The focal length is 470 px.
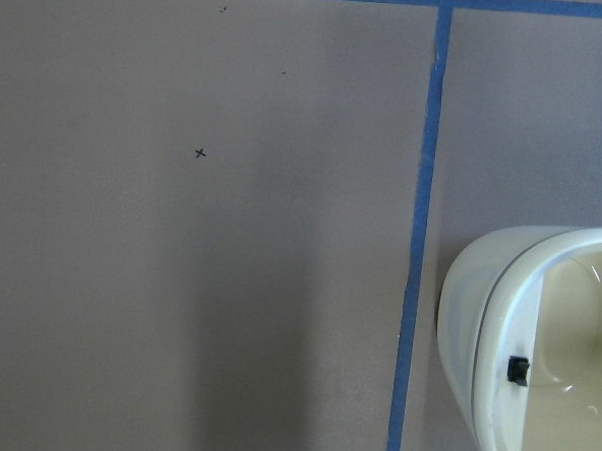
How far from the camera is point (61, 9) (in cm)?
36.2

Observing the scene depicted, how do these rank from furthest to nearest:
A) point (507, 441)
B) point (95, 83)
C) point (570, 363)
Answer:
point (95, 83), point (570, 363), point (507, 441)

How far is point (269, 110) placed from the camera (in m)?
0.348

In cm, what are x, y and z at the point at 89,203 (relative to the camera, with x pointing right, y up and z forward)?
(-16.3, 1.7, 36.5)

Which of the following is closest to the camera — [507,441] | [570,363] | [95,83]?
[507,441]

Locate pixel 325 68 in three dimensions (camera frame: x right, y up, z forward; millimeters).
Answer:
(18, 115, 343)

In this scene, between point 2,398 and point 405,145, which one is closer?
point 405,145

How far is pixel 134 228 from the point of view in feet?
1.189

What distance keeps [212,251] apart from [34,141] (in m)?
0.164

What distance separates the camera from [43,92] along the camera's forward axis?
366mm

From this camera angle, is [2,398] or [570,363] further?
[2,398]

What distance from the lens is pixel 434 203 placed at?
33.9cm

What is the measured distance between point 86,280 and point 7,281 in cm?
6.6

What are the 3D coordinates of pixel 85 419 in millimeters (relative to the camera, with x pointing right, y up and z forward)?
(-169, -152, 372)

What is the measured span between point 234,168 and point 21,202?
0.171 m

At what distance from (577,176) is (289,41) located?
0.228 meters

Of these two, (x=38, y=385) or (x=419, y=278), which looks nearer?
(x=419, y=278)

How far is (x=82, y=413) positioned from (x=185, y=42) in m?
0.299

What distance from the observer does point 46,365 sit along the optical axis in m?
0.374

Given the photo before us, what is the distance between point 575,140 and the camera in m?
0.328

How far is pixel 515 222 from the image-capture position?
33.4 centimetres

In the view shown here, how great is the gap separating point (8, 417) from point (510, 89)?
1.510ft

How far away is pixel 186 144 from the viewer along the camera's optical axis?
356 millimetres
